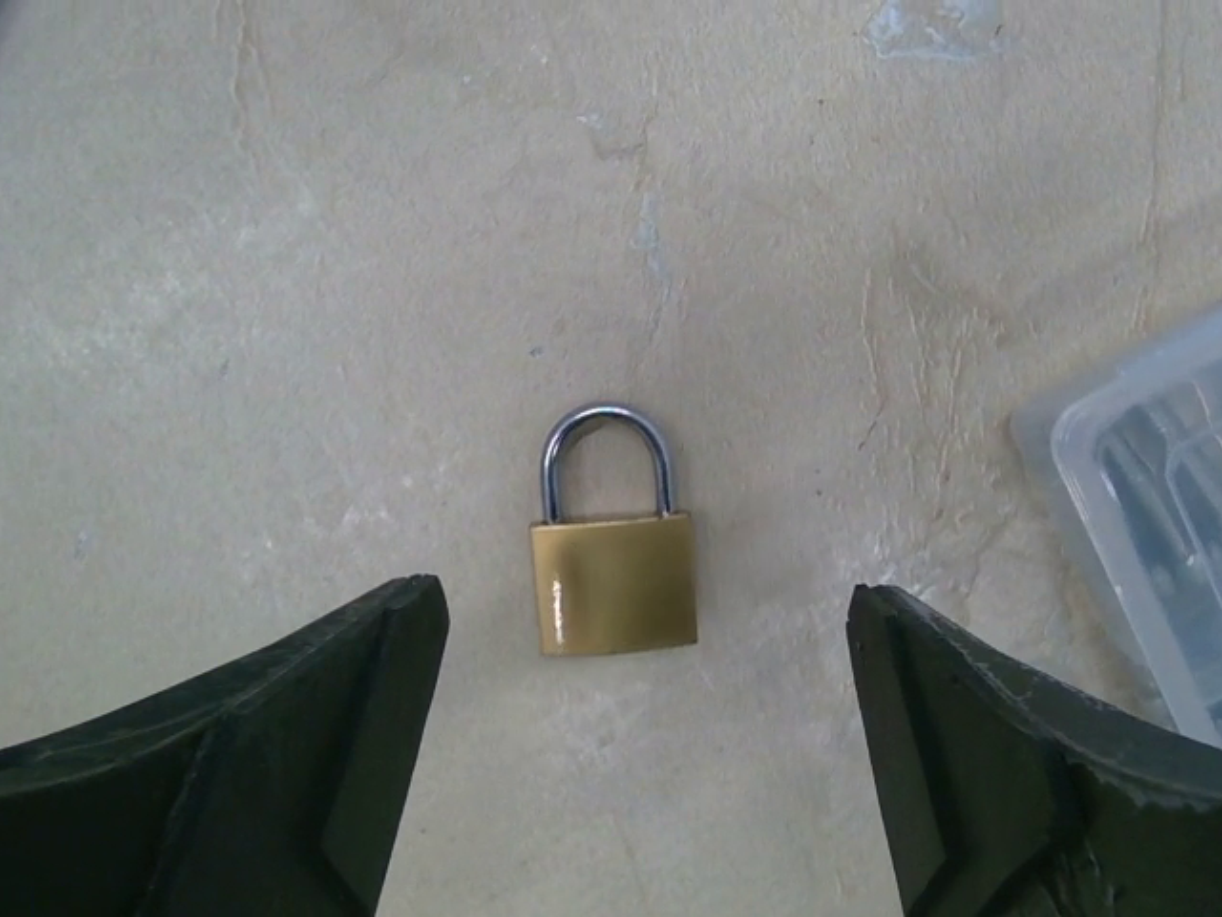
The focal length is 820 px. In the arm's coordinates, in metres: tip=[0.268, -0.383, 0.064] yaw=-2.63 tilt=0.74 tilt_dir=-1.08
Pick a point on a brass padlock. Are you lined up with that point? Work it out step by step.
Brass padlock: pixel (617, 600)
Spot straight below the gripper: (647, 556)
Error right in the image ≈ -0.007 m
Error up in the image ≈ -0.010 m
Image right, in the arm's axes = (cos(yaw), sin(yaw)) = (cos(-2.63), sin(-2.63)) = (-0.872, -0.490)
Image up, in the arm's axes = (-sin(yaw), cos(yaw)) = (0.490, -0.872)
Move = error right × image right + error up × image up = -0.007 × (-0.872, -0.490) + (-0.010) × (0.490, -0.872) = (0.001, 0.012) m
Target = tip + move = (0.268, -0.383) + (0.001, 0.012) = (0.269, -0.371) m
Distance to move = √(0.001² + 0.012²) = 0.012 m
Lined up (within 0.02 m)? 0.012 < 0.02, so yes
